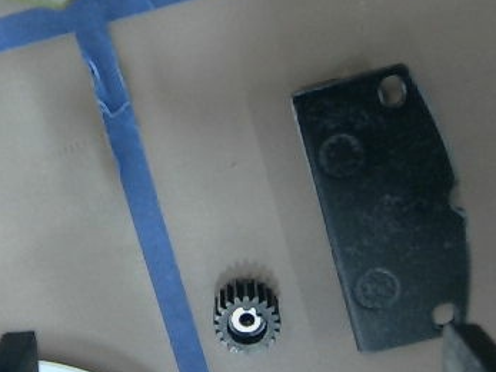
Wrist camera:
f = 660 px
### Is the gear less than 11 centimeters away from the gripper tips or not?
Yep

